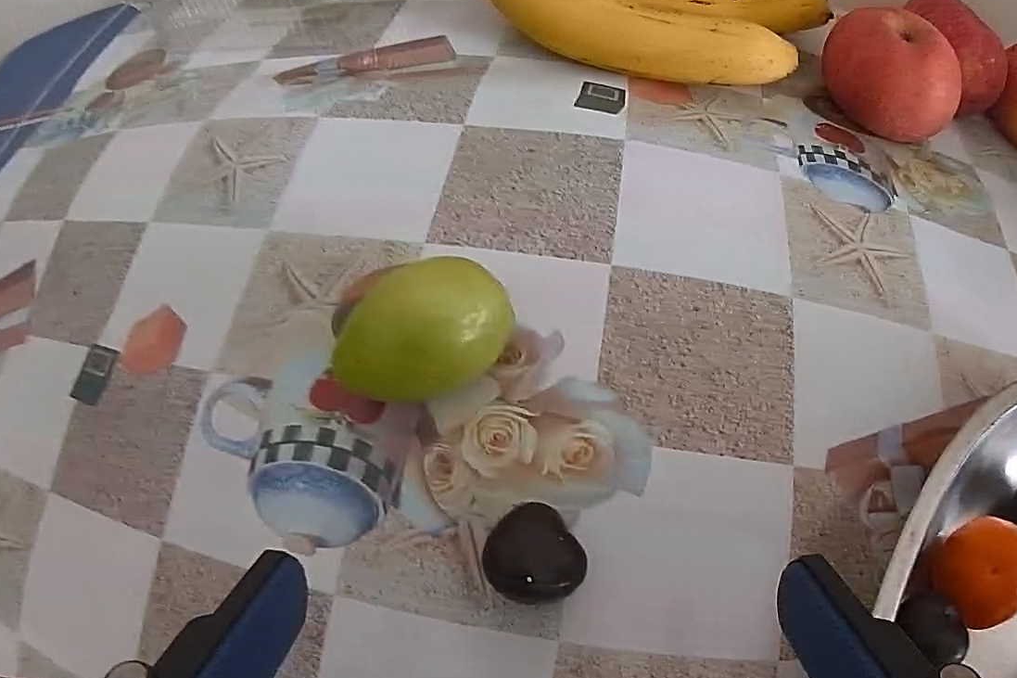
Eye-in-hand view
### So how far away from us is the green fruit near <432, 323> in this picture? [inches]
5.9

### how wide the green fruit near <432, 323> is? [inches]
1.5

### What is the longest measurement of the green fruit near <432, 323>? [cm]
5.5

